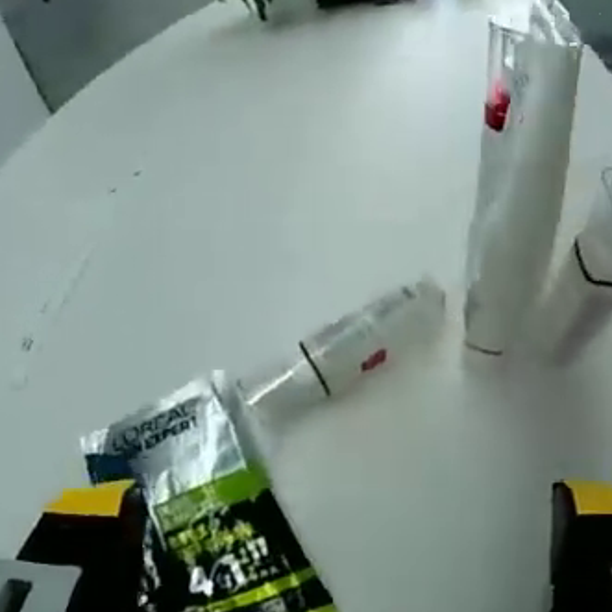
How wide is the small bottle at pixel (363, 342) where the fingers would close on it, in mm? 35
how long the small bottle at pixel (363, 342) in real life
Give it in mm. 126
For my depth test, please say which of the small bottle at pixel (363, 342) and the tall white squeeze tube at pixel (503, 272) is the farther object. small bottle
